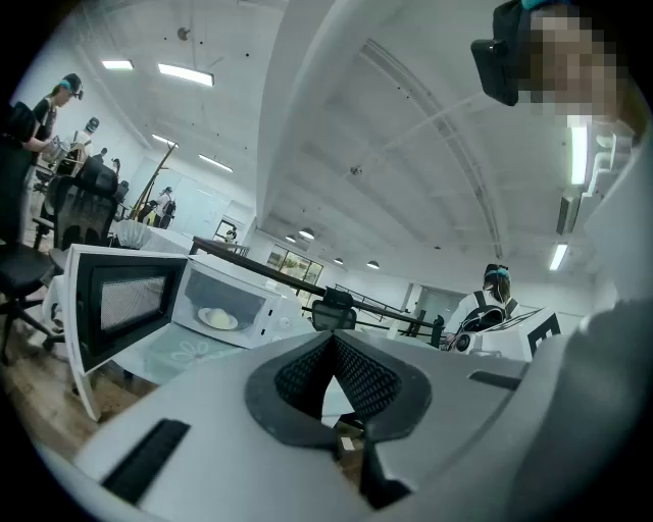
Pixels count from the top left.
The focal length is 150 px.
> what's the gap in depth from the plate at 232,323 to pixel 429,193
Estimated 239 cm.
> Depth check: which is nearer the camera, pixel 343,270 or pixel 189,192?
The closer one is pixel 189,192.
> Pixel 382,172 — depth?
About 294 cm.
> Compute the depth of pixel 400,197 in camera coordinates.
I'd say 343 cm.
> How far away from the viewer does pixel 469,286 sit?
It's roughly 397 cm from the lens.
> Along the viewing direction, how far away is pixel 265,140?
The camera is 132 cm from pixel 265,140.
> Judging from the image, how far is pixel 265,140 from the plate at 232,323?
approx 172 cm
